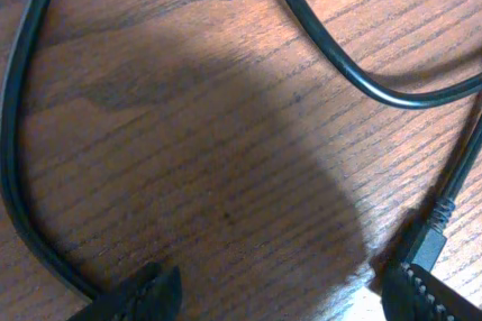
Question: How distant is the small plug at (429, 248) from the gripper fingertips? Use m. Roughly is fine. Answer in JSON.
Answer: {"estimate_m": 0.05}

